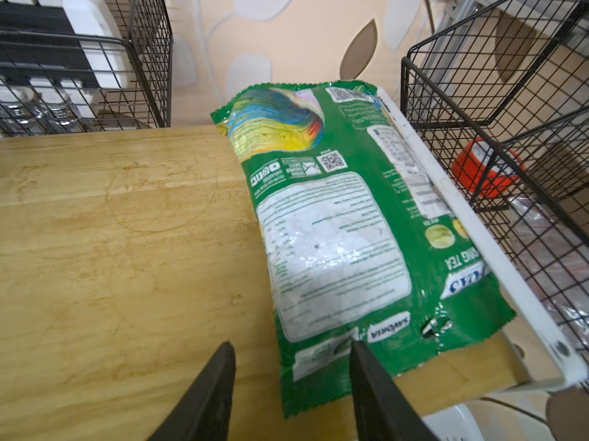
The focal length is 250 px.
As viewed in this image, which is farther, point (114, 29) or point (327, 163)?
point (114, 29)

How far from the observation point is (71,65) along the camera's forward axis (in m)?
0.16

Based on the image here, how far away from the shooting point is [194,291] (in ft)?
0.41

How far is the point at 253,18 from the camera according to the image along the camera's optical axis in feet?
0.97

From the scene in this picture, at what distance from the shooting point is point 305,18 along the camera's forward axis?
308 mm

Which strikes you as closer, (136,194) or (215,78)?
(136,194)

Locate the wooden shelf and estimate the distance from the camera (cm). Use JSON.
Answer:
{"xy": [84, 248], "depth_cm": 13.2}

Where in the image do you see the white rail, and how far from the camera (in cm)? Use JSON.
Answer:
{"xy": [487, 241], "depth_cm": 12.7}

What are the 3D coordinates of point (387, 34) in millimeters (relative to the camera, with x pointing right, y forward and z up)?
(131, 342, 245)

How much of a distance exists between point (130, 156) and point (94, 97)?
0.173 feet

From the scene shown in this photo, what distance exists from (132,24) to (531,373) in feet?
0.93

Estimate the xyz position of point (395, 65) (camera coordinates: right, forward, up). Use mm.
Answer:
(157, 378, 224)

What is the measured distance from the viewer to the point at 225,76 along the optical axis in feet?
1.12

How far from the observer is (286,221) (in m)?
0.11

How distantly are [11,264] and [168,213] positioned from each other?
7.4 centimetres

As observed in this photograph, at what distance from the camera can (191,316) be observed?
0.12 m

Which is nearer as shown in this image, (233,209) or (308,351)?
(308,351)

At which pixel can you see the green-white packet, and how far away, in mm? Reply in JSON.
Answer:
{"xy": [332, 236], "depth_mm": 104}

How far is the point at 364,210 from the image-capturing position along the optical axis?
4.41 inches

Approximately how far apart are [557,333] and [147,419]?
0.17 m
